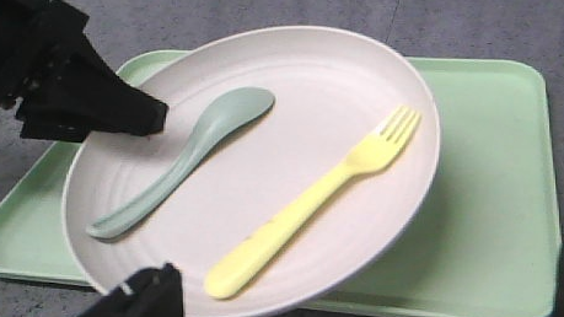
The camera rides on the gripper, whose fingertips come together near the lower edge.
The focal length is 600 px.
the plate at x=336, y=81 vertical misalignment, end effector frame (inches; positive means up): -1.4
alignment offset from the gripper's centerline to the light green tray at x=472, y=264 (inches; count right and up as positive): [2.6, -4.9]
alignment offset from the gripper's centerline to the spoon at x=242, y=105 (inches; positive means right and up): [-3.1, -1.9]
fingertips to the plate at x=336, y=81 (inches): 12.0
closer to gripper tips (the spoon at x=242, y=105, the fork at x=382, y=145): fork
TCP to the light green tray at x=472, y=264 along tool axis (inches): 8.5
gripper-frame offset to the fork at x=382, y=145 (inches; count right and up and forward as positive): [0.5, -2.3, 9.5]
